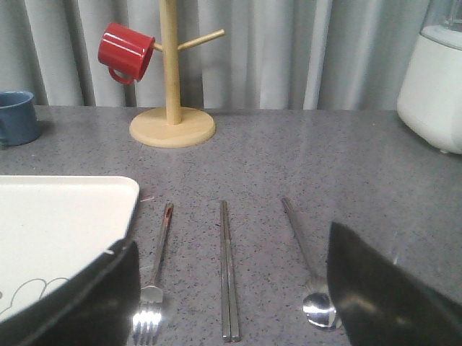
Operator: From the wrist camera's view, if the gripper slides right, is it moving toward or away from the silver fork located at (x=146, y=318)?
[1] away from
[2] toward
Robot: [1] away from
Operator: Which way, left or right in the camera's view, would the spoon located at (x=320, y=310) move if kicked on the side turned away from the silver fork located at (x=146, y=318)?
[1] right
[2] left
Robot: [2] left
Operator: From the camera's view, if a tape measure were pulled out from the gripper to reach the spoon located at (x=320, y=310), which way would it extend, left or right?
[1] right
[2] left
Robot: [1] right
